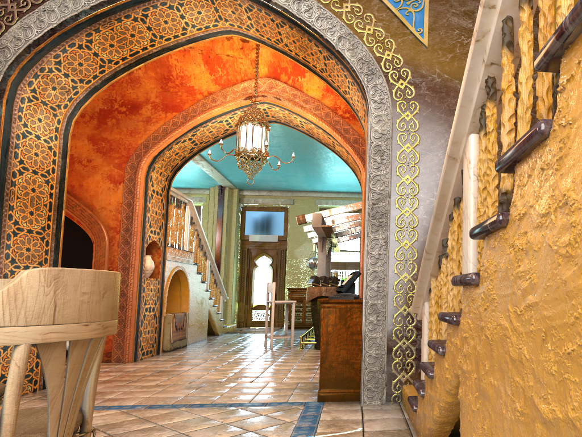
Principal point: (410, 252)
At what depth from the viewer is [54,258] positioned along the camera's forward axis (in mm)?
5644

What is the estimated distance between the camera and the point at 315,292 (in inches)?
366

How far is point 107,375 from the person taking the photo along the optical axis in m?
6.50

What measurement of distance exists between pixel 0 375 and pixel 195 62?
5311mm

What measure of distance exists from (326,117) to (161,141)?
2.71 metres

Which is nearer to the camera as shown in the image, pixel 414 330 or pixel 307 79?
pixel 414 330

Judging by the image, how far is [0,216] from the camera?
15.6 feet

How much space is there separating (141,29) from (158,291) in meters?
4.73

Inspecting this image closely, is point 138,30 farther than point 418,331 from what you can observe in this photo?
Yes

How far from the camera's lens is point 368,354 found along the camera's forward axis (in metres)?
4.83

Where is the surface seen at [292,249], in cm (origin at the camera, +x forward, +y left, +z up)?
(1575, 375, 12)

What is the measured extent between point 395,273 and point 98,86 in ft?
14.3

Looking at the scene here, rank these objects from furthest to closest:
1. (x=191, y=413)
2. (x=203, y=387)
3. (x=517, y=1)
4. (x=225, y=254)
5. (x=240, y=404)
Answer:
(x=225, y=254) > (x=203, y=387) > (x=240, y=404) > (x=191, y=413) > (x=517, y=1)

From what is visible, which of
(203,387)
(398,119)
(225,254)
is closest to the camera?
(398,119)

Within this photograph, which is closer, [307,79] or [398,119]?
[398,119]

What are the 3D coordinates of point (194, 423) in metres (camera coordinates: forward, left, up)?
(4.09, 1.78, -1.44)

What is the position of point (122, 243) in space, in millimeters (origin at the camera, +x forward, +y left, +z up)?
(7792, 4594, 151)

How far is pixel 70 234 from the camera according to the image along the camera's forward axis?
849cm

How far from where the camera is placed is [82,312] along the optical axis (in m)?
1.47

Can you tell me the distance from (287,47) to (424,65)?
6.09 feet

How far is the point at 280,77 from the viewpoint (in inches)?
319

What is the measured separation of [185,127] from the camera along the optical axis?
26.2ft

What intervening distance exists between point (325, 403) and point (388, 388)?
0.65 m
